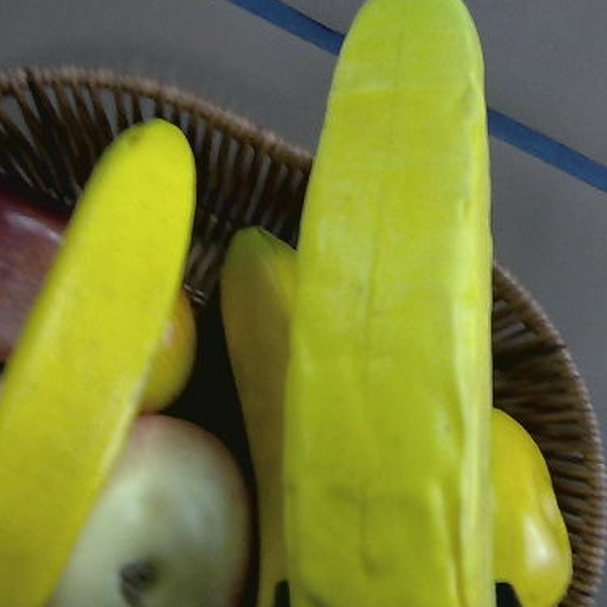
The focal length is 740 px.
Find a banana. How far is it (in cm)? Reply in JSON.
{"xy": [390, 369], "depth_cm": 12.5}
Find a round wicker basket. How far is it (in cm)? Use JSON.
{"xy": [42, 124], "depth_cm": 27.2}
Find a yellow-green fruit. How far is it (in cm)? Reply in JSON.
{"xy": [256, 280], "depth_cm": 25.4}
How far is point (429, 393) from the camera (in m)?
0.122
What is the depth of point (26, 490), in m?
0.191
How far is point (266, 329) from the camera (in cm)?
24.4
